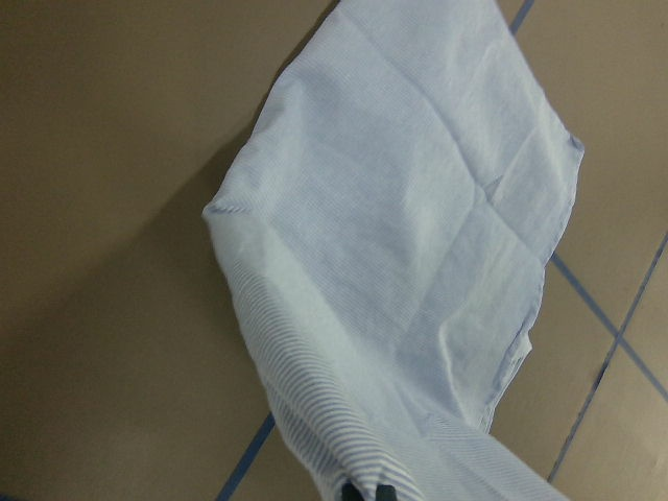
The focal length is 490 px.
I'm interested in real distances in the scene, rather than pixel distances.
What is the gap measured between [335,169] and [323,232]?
48 millimetres

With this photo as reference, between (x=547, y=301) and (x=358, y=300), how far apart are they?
0.26m

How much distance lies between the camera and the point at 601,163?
545mm

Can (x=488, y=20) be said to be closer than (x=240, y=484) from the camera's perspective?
No

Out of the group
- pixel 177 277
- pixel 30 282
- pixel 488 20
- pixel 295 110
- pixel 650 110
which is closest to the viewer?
pixel 30 282

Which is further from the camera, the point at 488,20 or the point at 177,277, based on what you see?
the point at 488,20

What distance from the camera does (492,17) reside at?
42.6 centimetres

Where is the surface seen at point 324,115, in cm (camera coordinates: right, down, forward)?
(-0.8, -10.1, 35.6)

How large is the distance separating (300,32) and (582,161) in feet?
1.15

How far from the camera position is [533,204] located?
48.0 centimetres

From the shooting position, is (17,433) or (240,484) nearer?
(17,433)

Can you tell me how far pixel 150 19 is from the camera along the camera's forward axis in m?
0.29

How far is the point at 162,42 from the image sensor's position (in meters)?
0.30

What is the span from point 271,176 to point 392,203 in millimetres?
105

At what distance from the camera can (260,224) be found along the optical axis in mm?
326

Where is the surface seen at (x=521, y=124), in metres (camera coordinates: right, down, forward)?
(0.177, -0.122, 0.460)

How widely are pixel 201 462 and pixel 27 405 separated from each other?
0.12m

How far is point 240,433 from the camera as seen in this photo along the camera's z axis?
36.0 cm

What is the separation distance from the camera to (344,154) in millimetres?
365

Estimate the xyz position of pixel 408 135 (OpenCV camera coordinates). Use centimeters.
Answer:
(5.9, -9.4, 38.8)

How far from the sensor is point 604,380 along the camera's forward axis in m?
0.62

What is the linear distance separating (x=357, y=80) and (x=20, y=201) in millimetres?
236

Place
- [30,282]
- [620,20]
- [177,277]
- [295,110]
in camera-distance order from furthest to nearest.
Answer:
[620,20]
[295,110]
[177,277]
[30,282]
